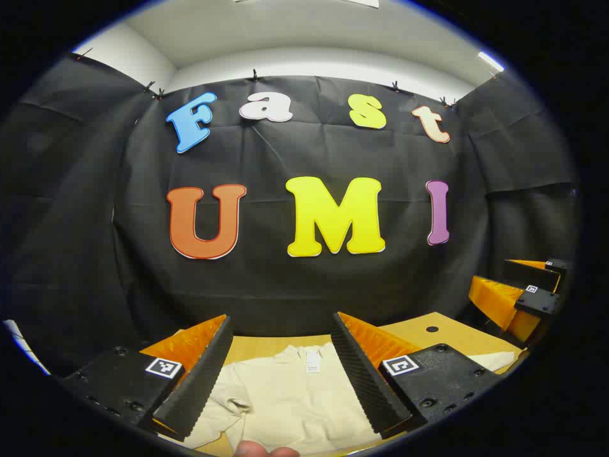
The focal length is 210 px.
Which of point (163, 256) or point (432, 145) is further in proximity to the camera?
point (432, 145)

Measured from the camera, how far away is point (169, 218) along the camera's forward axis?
24.87 inches

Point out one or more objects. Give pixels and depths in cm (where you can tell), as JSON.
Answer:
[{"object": "small white neck label", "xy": [313, 362], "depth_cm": 44.5}, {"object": "cream garment", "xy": [286, 400]}, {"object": "wooden counter", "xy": [451, 336]}, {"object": "small square black-and-white marker", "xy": [163, 367]}, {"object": "sleeve", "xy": [219, 412]}, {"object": "white ceiling", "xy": [311, 32]}]

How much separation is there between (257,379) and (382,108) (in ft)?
4.066

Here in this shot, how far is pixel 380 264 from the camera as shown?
70.9 centimetres

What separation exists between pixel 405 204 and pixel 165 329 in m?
1.142

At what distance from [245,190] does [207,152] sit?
9.83 inches

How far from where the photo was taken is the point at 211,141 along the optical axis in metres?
0.674

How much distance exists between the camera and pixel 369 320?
0.694m

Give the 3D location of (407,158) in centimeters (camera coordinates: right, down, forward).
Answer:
(45.6, -34.3, 76.1)

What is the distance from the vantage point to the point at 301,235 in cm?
67.8

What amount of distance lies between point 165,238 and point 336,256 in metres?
0.627

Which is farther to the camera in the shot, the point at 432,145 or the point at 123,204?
the point at 432,145

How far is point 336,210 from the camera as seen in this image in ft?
2.287

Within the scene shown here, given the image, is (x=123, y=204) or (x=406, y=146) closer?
(x=123, y=204)

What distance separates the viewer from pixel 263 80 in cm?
71.7

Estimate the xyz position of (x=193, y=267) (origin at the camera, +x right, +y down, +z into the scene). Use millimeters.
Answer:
(-388, 156, 628)

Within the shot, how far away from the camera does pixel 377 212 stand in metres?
0.720
